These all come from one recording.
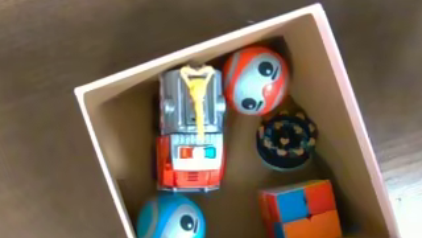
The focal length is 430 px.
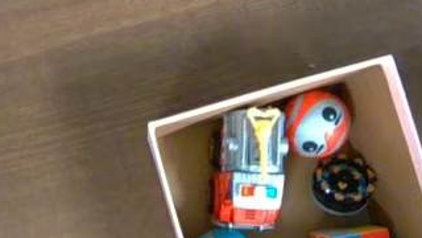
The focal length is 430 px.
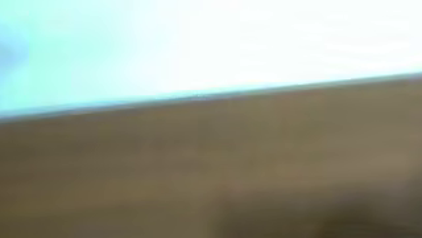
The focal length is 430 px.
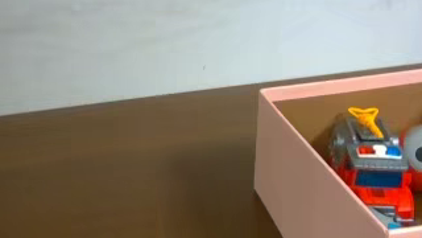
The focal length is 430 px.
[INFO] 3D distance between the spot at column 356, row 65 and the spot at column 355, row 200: 0.486 m
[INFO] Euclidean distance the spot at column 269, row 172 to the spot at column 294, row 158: 0.059 m
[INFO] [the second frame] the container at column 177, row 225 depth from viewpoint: 0.302 m
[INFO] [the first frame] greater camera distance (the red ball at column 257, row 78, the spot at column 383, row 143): The spot at column 383, row 143
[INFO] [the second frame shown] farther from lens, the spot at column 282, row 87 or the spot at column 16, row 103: The spot at column 16, row 103
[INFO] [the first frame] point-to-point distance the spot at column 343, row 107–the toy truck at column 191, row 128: 0.115 m
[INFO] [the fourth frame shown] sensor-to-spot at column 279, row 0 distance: 0.616 m
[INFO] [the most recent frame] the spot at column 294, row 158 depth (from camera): 0.316 m
